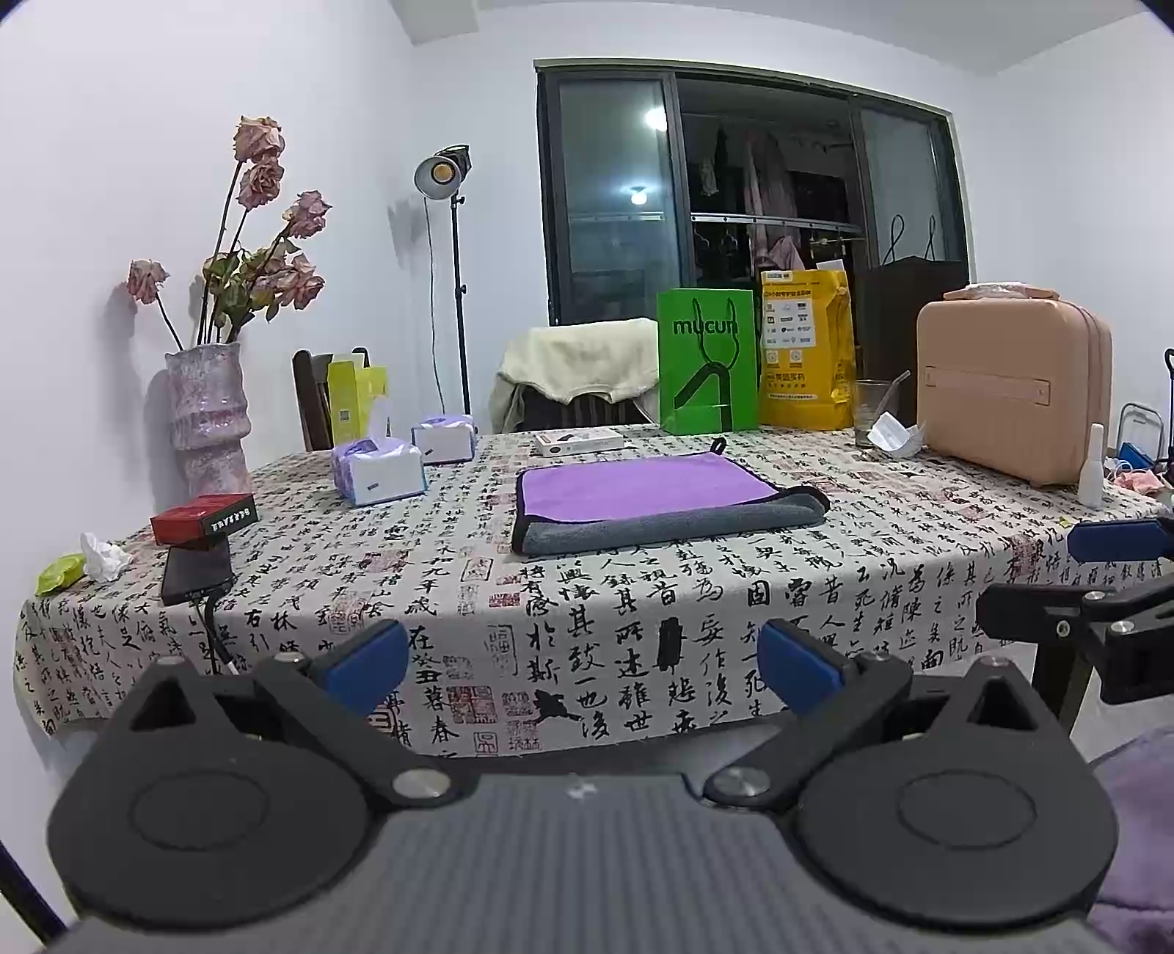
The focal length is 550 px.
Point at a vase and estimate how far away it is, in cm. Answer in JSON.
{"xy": [210, 417], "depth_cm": 64.9}
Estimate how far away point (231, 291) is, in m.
0.63
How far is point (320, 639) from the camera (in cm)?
36.3
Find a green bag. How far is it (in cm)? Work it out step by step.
Location: (709, 359)
Edge pixels: (659, 362), (757, 359)
Size in pixels = sqrt((757 - 659)**2 + (362 - 359)**2) = 98 px
Actual size ~ 18.6 cm
Depth = focal length * actual size / size in pixels = 550 * 18.6 / 98 = 104.4 cm
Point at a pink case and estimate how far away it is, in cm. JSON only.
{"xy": [1017, 384], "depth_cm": 51.5}
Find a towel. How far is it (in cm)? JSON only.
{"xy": [646, 494], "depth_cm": 60.1}
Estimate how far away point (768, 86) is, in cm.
215.1
